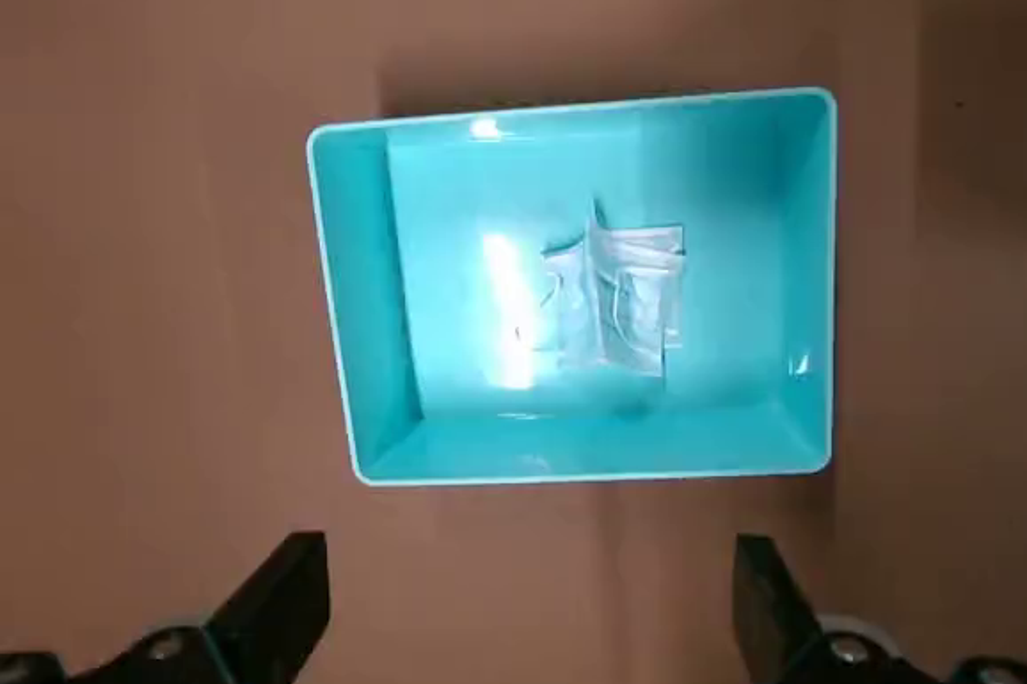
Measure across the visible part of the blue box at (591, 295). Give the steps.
Actual size ≈ 32.3 cm
Edges: (330, 313), (835, 279)
Size in the image = sqrt((835 - 330)^2 + (313 - 279)^2) = 506 px
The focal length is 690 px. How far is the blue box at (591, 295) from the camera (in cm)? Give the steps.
Depth = focal length * actual size / size in the image = 690 * 32.3 / 506 = 44.0 cm
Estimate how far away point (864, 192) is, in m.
0.506
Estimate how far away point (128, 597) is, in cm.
62.7
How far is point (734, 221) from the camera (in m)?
0.518
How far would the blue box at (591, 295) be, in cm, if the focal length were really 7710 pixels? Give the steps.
Depth = focal length * actual size / size in the image = 7710 * 32.3 / 506 = 492.2 cm
